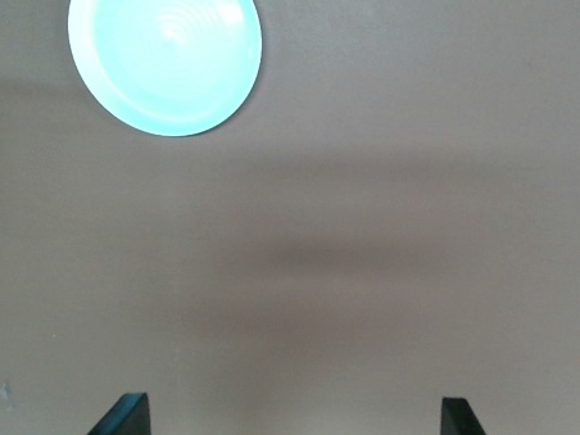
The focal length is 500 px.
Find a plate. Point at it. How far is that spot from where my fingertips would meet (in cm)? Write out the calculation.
Where the fingertips would meet: pixel (300, 410), depth: about 16.4 cm
Plate: pixel (163, 18), depth: about 48.7 cm
Ahead = object depth - fingertip depth = 48.7 - 16.4 = 32.3 cm
Right of the fingertips: about -15.6 cm
Down from the fingertips: about -26.8 cm
Straight-line distance = sqrt(ahead^2 + right^2 + down^2) = sqrt(32.3^2 + (-15.6)^2 + (-26.8)^2) = 44.8 cm
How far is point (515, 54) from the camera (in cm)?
50.8
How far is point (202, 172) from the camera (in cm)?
53.8
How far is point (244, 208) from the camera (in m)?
0.551
